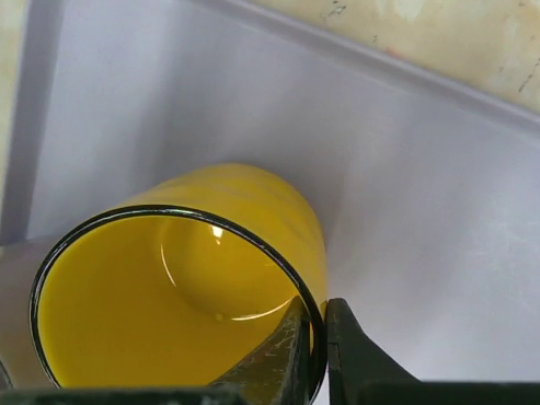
How far off are the gripper fingertips from the tray located at (505, 246)?
3.8 in

How far off are the gripper fingertips from the yellow cup located at (172, 282)?
3.3 in

